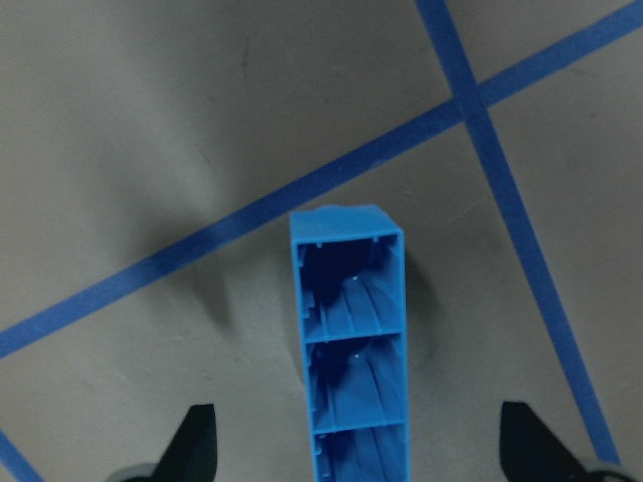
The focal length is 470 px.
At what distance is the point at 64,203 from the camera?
177 mm

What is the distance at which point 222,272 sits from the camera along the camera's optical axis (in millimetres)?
189

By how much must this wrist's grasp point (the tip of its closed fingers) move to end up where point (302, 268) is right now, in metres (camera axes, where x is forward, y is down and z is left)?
(0.011, -0.048, 0.020)

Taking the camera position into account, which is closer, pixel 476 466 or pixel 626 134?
pixel 626 134

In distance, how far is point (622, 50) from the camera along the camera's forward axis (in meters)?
0.178

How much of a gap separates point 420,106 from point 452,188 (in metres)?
0.034

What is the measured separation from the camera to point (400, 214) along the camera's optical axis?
187 millimetres

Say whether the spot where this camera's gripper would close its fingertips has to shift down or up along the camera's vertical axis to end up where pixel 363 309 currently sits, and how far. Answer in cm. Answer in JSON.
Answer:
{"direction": "up", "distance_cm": 3.5}

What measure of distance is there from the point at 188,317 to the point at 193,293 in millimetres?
11

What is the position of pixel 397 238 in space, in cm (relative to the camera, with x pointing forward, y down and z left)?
(15.0, -0.1, -2.4)

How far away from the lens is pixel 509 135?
0.182m

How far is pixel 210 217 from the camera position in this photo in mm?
183

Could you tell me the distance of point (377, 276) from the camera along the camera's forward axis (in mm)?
169

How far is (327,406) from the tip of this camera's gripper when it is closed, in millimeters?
12

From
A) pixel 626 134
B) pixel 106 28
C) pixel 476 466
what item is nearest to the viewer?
pixel 106 28

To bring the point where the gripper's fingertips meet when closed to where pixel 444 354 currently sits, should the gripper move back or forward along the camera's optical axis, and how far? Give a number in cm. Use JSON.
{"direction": "forward", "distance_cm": 4.6}

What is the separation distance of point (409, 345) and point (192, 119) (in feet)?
0.422

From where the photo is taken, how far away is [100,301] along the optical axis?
0.188 m

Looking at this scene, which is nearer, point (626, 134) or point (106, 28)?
point (106, 28)

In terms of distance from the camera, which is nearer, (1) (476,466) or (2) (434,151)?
(2) (434,151)

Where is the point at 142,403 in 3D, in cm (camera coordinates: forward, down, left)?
(20.1, 6.9, 7.9)

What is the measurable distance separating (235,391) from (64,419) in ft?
0.243

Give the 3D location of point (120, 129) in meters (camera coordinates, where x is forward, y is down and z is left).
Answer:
(0.172, -0.042, 0.075)

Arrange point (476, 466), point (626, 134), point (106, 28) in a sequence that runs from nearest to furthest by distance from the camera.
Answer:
point (106, 28) → point (626, 134) → point (476, 466)

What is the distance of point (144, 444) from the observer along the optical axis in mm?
207

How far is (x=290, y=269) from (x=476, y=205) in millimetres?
80
